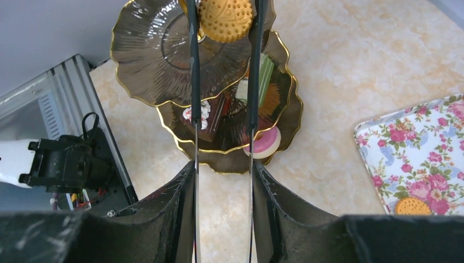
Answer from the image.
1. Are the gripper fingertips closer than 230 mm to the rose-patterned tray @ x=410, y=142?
No
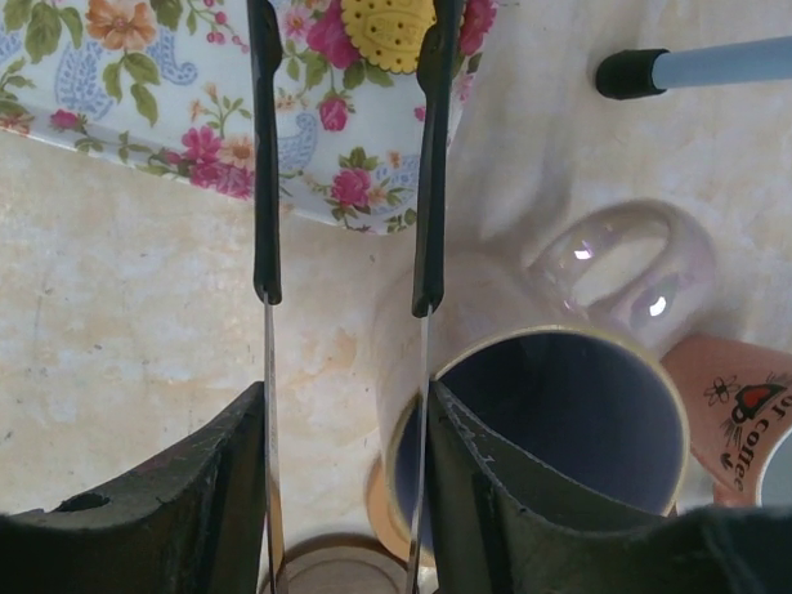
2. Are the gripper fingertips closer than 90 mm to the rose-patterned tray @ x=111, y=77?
No
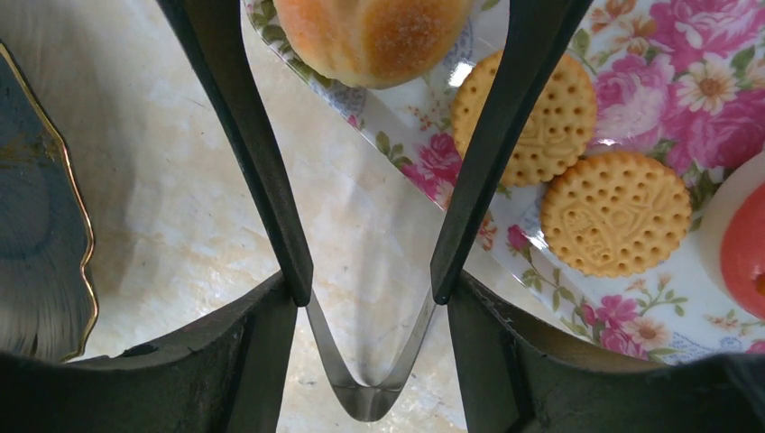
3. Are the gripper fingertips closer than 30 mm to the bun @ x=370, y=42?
No
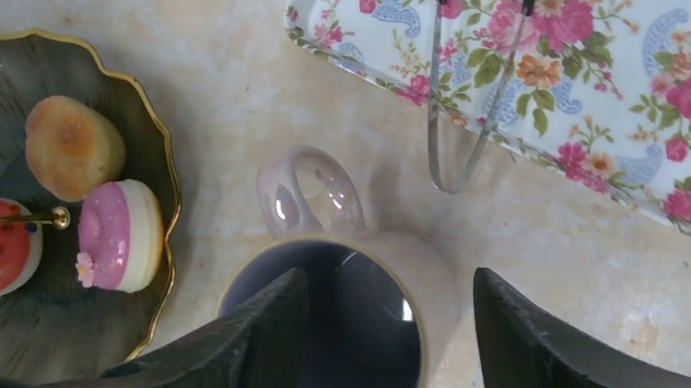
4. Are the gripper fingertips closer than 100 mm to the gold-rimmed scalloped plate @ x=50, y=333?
No
